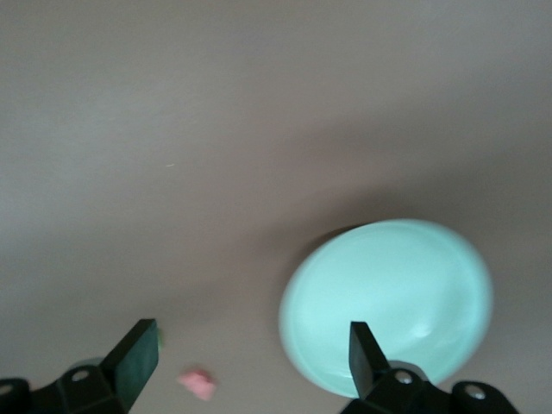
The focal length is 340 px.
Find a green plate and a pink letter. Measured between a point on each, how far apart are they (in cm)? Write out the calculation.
Green plate: pixel (388, 297), depth ≈ 33.8 cm
Pink letter: pixel (197, 384), depth ≈ 36.2 cm
Offset across the image ≈ 22.4 cm
Depth offset = 36.2 − 33.8 = 2.4 cm
Distance = √(offset across the image² + depth offset²) = √(22.4² + 2.4²) = 22.5 cm
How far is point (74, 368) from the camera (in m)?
0.110
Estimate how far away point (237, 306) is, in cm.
34.2
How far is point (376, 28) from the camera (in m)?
0.277
